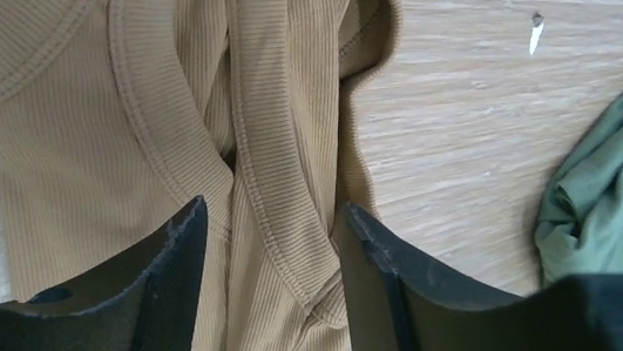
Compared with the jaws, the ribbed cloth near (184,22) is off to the left.
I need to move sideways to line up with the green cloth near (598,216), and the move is 8.3 inches right.
